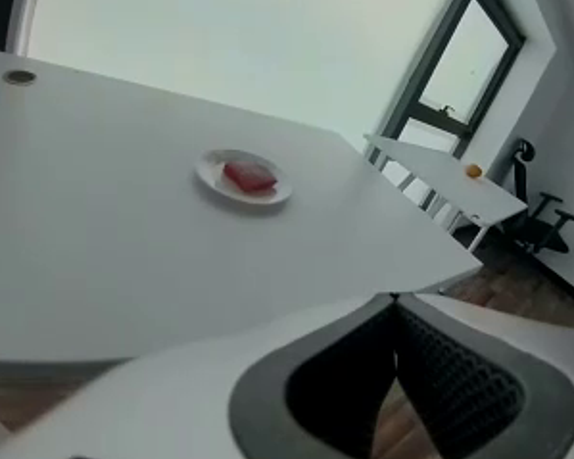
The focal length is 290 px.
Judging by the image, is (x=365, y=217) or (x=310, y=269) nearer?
(x=310, y=269)

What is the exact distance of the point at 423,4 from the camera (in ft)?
3.207

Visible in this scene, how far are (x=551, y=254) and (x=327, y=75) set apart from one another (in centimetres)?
260.8

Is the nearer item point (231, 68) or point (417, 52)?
point (231, 68)

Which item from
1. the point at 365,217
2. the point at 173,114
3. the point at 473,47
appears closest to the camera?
the point at 365,217

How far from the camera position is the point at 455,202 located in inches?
30.83

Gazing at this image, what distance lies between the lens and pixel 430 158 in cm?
114.3

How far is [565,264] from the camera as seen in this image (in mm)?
1908

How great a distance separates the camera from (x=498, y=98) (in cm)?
149.9

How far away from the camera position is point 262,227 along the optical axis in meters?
0.384

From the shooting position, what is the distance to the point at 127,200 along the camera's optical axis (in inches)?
13.16

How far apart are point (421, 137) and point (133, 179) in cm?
169.4

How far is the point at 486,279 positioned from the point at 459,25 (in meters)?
1.791

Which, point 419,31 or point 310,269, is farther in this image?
point 419,31

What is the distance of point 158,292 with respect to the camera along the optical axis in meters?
0.264

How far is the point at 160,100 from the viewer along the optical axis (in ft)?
1.861

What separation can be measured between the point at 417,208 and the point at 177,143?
0.488 metres

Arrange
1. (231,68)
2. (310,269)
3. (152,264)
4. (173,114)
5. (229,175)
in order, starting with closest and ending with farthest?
(152,264)
(310,269)
(229,175)
(173,114)
(231,68)

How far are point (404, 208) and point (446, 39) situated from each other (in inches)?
44.83

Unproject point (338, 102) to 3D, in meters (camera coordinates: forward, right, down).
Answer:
(1.229, 0.213, -0.572)

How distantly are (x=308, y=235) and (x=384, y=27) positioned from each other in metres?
1.139

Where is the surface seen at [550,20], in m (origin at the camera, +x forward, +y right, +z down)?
(0.893, 1.442, -1.161)

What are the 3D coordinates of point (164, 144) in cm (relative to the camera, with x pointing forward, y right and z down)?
(45.0, -19.4, -12.0)
